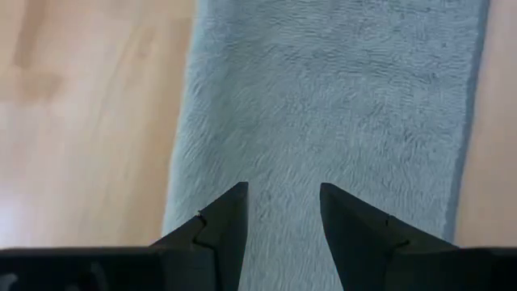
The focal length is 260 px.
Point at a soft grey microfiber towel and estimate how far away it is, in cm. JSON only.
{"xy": [331, 81], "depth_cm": 14.2}
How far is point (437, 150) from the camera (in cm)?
13.7
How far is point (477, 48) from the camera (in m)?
0.14
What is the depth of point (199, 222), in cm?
7.0
